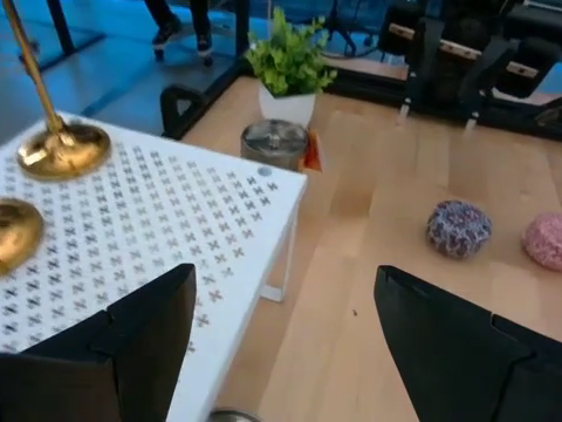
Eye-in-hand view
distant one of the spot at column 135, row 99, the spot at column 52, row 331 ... The spot at column 135, row 99
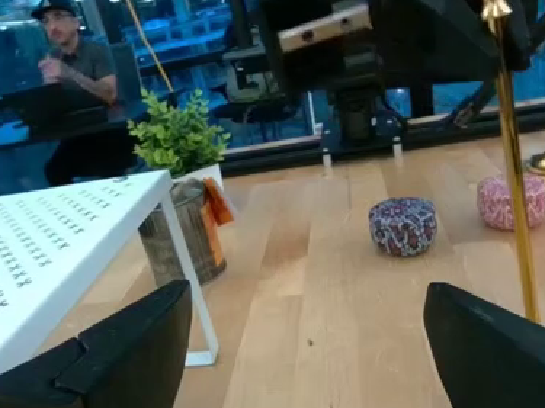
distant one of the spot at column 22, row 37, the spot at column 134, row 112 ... The spot at column 22, row 37
